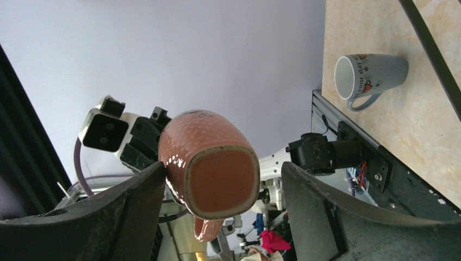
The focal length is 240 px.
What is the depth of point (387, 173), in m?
0.416
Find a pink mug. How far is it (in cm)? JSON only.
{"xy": [207, 155], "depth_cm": 11.9}
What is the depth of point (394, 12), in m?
0.363
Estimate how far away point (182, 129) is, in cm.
14.8
